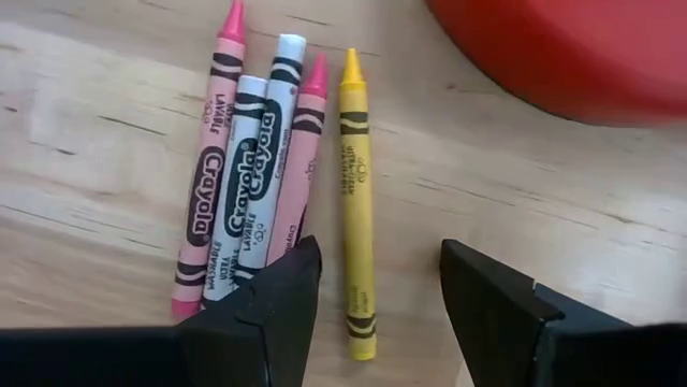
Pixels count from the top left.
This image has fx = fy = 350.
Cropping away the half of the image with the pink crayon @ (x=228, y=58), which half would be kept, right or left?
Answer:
Right
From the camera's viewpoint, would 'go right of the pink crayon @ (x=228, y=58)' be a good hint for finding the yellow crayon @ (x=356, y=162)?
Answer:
Yes
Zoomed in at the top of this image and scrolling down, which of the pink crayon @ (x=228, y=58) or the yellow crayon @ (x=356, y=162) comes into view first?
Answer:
The pink crayon
